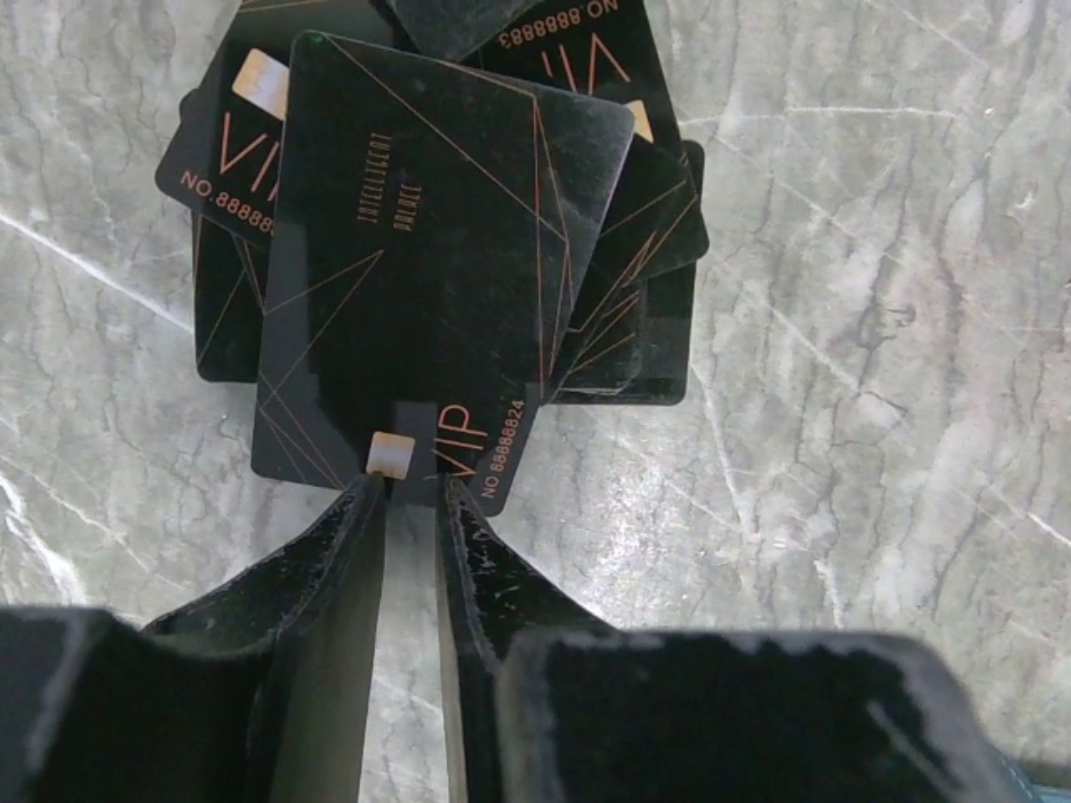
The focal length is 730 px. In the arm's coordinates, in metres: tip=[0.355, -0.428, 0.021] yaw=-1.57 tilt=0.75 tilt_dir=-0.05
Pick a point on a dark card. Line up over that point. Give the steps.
Dark card: at (447, 171)
Spot straight below the gripper: (408, 490)
Gap right in the image ~ 0.007 m
Gap up in the image ~ 0.062 m
Image right, in the arm's axes = (cos(yaw), sin(yaw)) = (cos(-1.57), sin(-1.57)) = (0.001, -1.000)
Image up, in the arm's axes = (-sin(yaw), cos(yaw)) = (1.000, 0.001)
Move = gap right * image right + gap up * image up = 0.007 * (0.001, -1.000) + 0.062 * (1.000, 0.001) = (0.062, -0.007) m
Target = tip + move = (0.355, -0.428) + (0.062, -0.007) = (0.417, -0.435) m
Length of the move = sqrt(0.062**2 + (-0.007)**2) = 0.062 m
Already lined up (within 0.02 m)? 0.062 >= 0.02, so no
